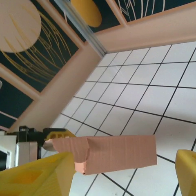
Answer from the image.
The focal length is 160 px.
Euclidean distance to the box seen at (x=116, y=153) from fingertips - 10.5 cm
